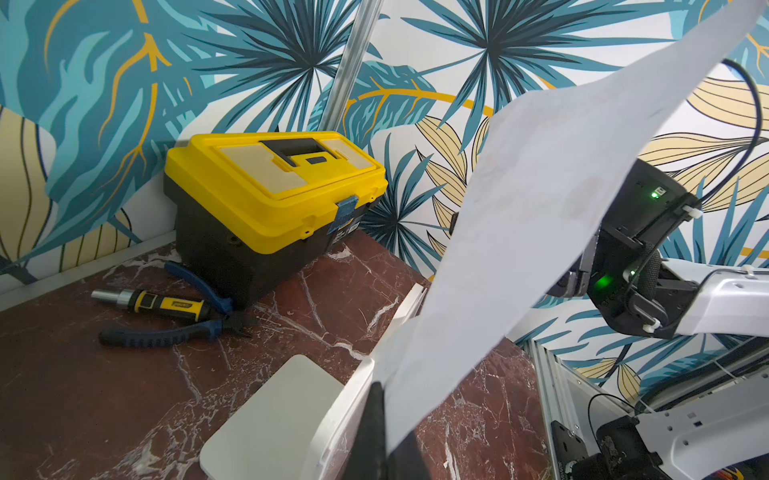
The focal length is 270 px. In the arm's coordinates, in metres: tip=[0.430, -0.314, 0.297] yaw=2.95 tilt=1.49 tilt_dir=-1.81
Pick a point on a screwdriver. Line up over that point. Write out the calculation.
Screwdriver: pixel (153, 301)
Going straight down, the gripper lands at: (316, 470)
Error right in the image ≈ -0.184 m
Error up in the image ≈ 0.183 m
Image right, in the arm's axes = (cos(yaw), sin(yaw)) = (cos(2.95), sin(2.95)) = (-0.982, 0.190)
Image up, in the arm's axes = (-sin(yaw), cos(yaw)) = (-0.190, -0.982)
Move = error right × image right + error up × image up = -0.184 × (-0.982, 0.190) + 0.183 × (-0.190, -0.982) = (0.146, -0.215) m
Target = tip + move = (0.430, -0.314) + (0.146, -0.215) = (0.576, -0.529) m
Length of the move = √(0.146² + (-0.215)²) = 0.260 m
Lined up already (within 0.02 m)? 0.260 ≥ 0.02, so no
